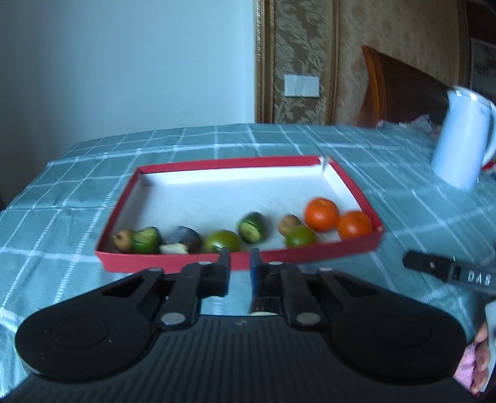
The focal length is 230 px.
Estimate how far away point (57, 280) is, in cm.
19.1
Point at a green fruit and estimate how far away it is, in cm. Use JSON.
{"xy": [223, 238], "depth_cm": 22.0}
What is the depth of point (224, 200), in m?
0.320
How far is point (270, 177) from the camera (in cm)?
36.8
